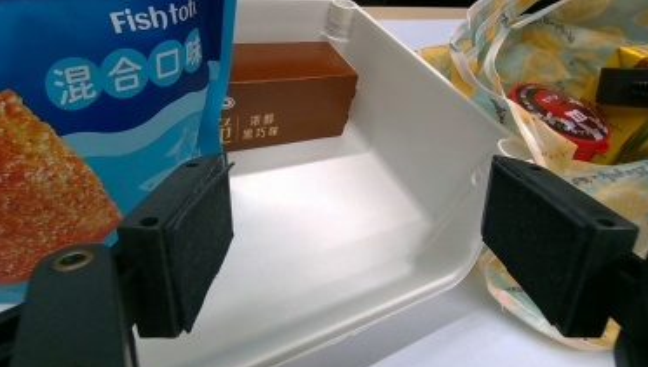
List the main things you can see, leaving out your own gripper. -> blue snack pouch, brown box, white bin, patterned bag with items inside
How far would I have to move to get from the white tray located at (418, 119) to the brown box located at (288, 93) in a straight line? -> 3.3 inches
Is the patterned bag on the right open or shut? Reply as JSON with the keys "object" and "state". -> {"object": "patterned bag", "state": "open"}
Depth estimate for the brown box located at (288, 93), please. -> 9.4 inches
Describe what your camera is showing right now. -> Your open black gripper is in front of a white bin holding a brown box, with a blue Fish tofu pouch on the left and a yellow-patterned bag of items on the right.
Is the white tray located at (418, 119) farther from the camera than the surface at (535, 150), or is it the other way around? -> The white tray located at (418, 119)
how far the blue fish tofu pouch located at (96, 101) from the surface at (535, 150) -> 7.0 inches
